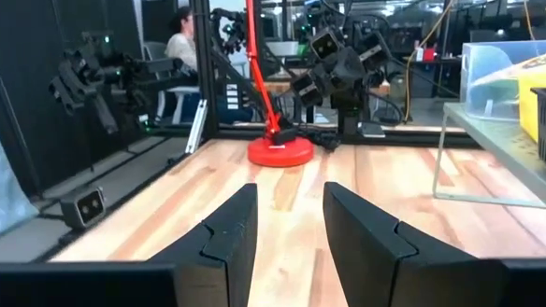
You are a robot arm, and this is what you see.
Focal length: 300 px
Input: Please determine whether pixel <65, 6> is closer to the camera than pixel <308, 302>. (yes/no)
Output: no
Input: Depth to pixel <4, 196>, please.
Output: 188.0 centimeters
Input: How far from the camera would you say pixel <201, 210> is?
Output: 47.5 centimeters
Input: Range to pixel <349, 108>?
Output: 73.1 centimeters
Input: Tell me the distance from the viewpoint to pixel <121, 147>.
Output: 310.9 centimeters
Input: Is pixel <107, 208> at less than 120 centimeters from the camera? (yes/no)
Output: yes
